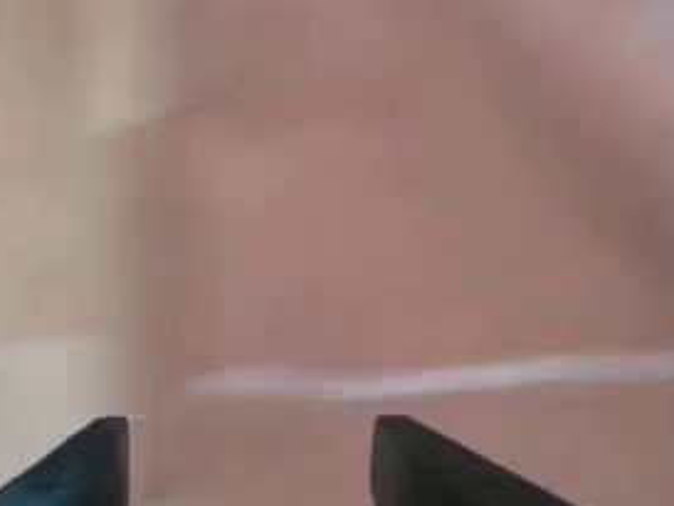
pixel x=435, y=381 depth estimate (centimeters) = 23
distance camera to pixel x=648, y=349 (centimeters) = 23
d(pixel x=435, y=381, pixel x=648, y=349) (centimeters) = 6
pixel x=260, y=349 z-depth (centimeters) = 23
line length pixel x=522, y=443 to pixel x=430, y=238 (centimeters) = 6
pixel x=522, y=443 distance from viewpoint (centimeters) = 22
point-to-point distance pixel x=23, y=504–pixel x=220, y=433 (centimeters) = 15
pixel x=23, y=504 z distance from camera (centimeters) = 7
